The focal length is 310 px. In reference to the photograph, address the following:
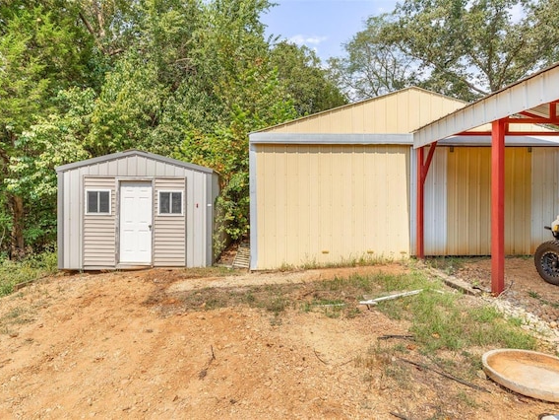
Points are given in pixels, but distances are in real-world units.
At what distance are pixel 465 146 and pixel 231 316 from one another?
234 inches

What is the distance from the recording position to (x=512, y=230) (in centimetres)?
674

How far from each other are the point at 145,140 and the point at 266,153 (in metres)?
6.53

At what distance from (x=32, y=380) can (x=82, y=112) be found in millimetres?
8623

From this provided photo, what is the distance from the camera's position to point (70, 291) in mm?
5097

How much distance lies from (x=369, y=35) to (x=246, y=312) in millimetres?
19385

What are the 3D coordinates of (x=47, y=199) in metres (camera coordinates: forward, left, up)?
(9.25, 7.03, 0.31)

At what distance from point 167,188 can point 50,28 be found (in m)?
8.38

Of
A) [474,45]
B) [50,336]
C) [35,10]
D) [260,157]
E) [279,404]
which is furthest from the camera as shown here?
[474,45]

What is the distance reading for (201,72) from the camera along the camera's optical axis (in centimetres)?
1246

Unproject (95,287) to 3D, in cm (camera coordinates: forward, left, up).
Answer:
(523, 313, -132)

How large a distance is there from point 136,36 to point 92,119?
21.7 feet

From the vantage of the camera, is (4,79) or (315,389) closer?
(315,389)

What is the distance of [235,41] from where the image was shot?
1272 cm

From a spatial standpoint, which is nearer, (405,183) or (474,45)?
(405,183)

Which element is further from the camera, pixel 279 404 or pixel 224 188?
pixel 224 188

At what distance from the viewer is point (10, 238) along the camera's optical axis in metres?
9.15

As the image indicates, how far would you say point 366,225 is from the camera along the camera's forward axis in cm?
637

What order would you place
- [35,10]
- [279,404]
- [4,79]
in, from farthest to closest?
[35,10]
[4,79]
[279,404]

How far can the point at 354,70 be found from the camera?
19.9 m

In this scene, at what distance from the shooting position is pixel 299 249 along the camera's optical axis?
20.5 ft

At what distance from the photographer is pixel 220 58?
1225cm

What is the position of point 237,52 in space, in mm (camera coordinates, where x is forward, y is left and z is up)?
(12502, 1692, 6295)
